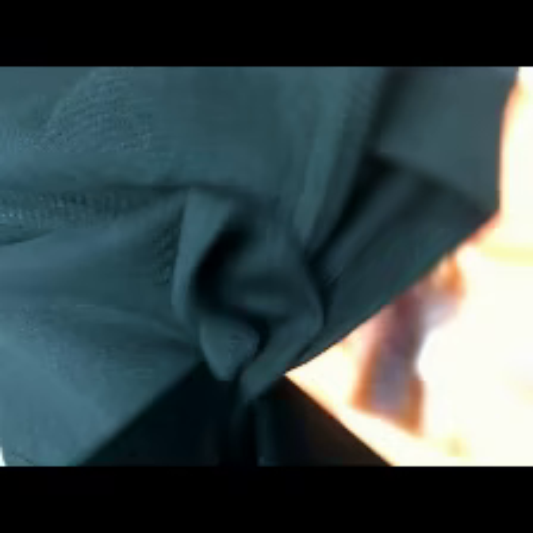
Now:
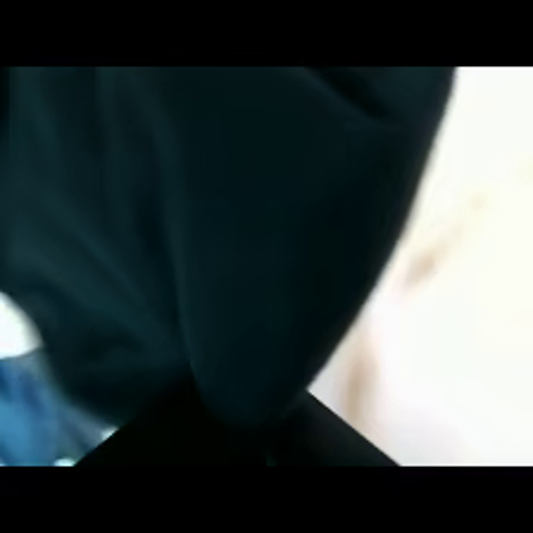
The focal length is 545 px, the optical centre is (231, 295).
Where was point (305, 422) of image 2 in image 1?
on the gripper
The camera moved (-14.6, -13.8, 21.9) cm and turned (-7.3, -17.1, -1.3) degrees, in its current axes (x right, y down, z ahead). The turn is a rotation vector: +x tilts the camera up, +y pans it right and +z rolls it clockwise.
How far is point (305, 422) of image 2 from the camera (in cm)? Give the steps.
In image 1: it moves with the camera, so can't triangulate
Depth ~ 11.8 cm
